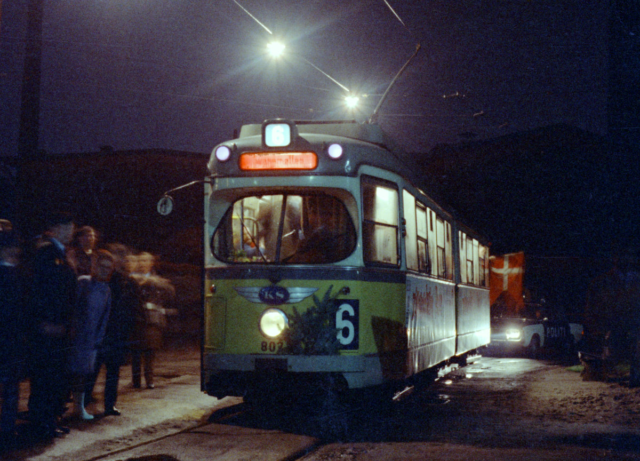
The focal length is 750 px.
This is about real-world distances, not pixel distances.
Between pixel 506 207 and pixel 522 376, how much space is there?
31362 mm

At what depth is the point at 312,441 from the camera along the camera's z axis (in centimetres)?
672

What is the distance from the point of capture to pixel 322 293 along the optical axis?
24.0 feet

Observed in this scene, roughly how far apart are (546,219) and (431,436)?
119ft

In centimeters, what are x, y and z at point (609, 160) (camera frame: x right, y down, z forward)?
(1499, -360, 3862)

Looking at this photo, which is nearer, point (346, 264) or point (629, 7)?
point (346, 264)

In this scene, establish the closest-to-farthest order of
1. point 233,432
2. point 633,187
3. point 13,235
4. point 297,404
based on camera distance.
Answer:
point 13,235 → point 233,432 → point 297,404 → point 633,187

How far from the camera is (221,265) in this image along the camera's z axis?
25.2 ft

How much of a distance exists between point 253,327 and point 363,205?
5.42ft

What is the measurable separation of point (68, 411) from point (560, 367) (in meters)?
10.9

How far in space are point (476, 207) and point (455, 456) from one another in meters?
39.6

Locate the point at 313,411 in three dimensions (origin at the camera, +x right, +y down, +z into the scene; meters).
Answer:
(-0.07, 2.05, 8.46)

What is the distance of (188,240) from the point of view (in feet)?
96.5

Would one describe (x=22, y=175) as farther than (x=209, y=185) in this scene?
Yes

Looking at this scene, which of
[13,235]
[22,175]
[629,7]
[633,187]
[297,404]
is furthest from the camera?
[633,187]

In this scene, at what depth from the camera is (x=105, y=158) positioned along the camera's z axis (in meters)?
33.6

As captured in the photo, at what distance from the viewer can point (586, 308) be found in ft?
39.9

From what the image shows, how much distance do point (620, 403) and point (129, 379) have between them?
21.4ft

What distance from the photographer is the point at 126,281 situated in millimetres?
8125

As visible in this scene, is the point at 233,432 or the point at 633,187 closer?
the point at 233,432

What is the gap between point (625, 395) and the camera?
9906 mm

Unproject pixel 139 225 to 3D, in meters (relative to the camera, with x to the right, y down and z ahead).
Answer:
(-7.70, -0.22, 31.86)

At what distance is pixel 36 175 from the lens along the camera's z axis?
3541 centimetres
